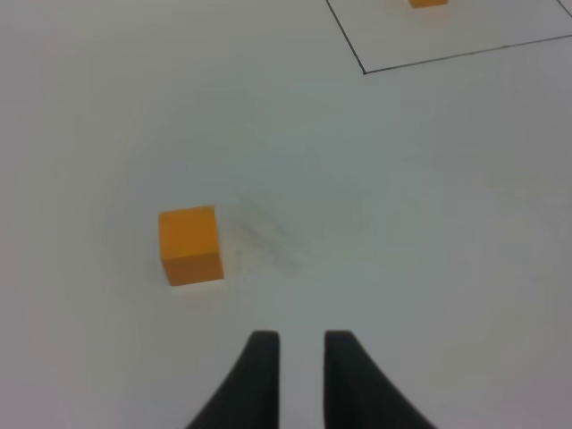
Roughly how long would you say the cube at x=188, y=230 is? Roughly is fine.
2 inches

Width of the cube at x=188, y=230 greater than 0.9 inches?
yep

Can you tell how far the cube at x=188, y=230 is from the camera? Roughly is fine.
15 inches

